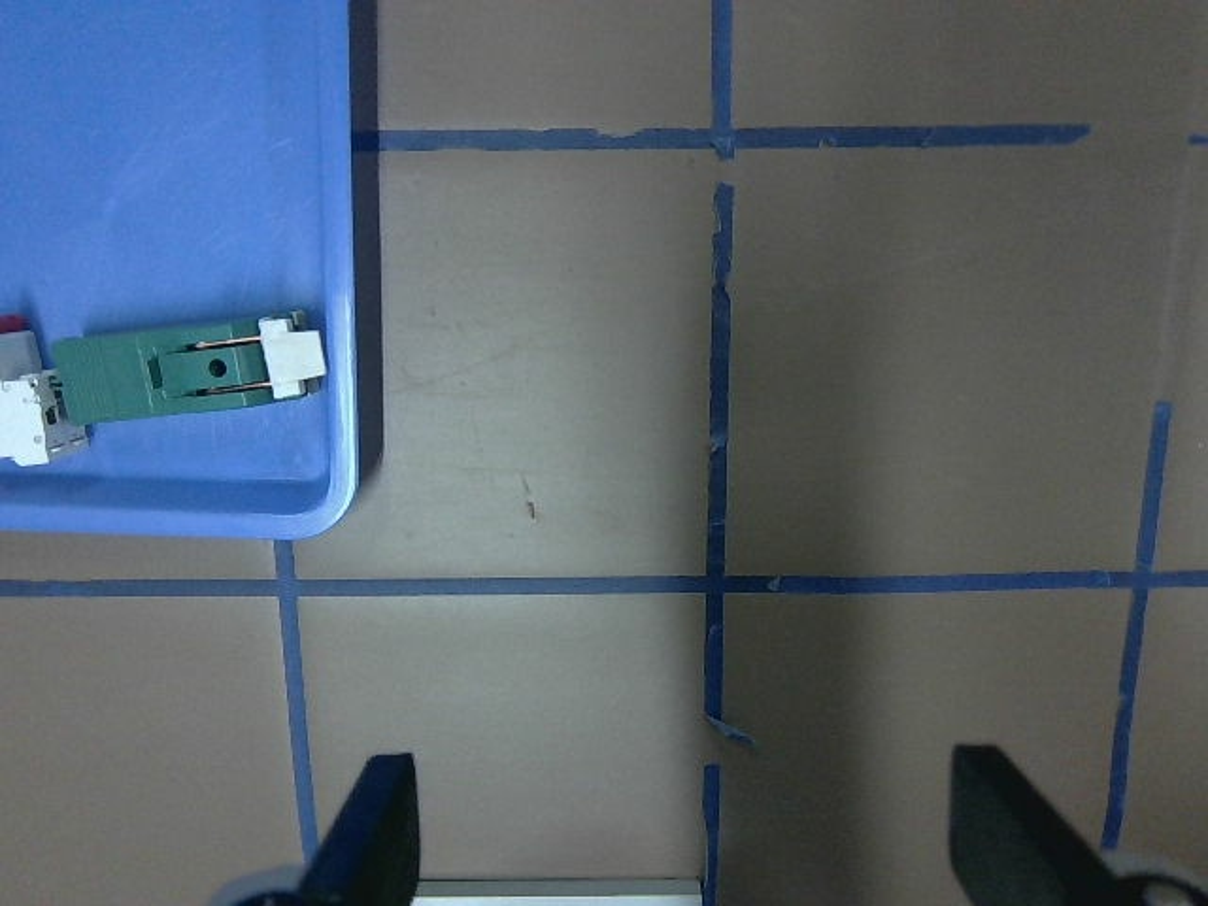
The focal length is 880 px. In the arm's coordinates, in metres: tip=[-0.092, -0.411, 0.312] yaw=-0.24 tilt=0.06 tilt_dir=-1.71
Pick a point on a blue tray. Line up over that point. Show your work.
Blue tray: at (178, 155)
Where the gripper would land: (632, 459)
Offset right in the image ≈ -0.225 m
Offset up in the image ≈ 0.163 m
Image right, in the arm's axes = (cos(yaw), sin(yaw)) = (cos(-0.24), sin(-0.24)) = (0.971, -0.238)
Image up, in the arm's axes = (-sin(yaw), cos(yaw)) = (0.238, 0.971)
Move = offset right × image right + offset up × image up = -0.225 × (0.971, -0.238) + 0.163 × (0.238, 0.971) = (-0.180, 0.212) m
Target = tip + move = (-0.092, -0.411) + (-0.180, 0.212) = (-0.272, -0.199) m
Distance to move = √((-0.180)² + 0.212²) = 0.278 m
Lined up before moving (within 0.02 m)? 0.278 ≥ 0.02, so no
